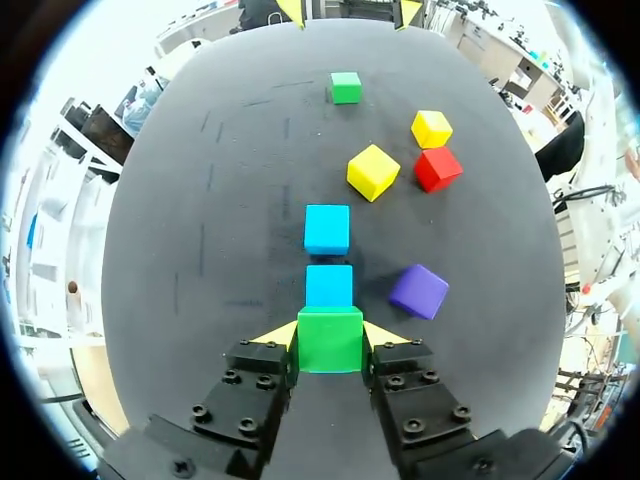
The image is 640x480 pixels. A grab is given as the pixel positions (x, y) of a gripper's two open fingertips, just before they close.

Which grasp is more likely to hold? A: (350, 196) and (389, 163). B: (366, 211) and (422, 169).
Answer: A

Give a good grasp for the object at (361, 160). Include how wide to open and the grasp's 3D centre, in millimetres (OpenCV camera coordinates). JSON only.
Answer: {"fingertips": [[331, 165], [409, 192]], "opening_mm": 74, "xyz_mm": [36, -58, 176]}

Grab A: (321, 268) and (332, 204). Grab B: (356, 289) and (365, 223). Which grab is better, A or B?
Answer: A

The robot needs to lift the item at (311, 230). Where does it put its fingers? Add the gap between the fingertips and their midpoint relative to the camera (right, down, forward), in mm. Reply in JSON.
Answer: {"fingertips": [[294, 235], [360, 235]], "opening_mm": 52, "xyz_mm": [-2, -7, 166]}

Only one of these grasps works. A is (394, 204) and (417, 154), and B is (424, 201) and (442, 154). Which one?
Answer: B

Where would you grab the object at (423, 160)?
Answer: [[396, 155], [466, 195]]

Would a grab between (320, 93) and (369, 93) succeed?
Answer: Yes

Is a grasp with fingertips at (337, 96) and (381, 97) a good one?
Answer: No

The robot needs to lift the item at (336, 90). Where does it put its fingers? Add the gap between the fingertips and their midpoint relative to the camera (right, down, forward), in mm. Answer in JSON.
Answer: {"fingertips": [[322, 94], [366, 92]], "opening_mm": 53, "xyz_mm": [18, -180, 204]}

